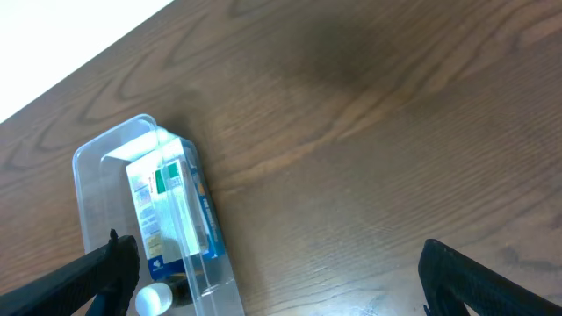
left or right the container at (97,175) ... Left.
the container at (97,175) depth estimate ... 38cm.
